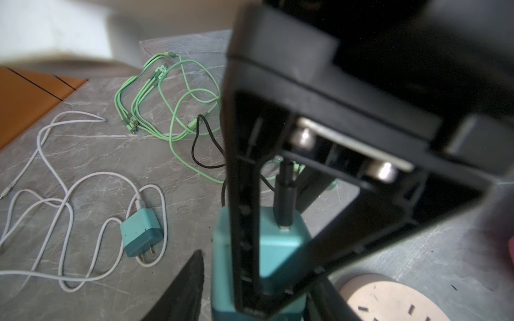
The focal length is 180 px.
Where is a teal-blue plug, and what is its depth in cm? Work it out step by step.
Location: (142, 231)
Edge pixels: (132, 215), (147, 250)
Apparent span = √((147 - 132)² + (250 - 215)²) = 38 px
True span ≈ 4.8 cm
Depth = focal length × true span / apparent span = 180 × 4.8 / 38 = 22.7 cm
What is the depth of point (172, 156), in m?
0.296
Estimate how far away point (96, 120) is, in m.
0.352
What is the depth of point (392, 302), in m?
0.164
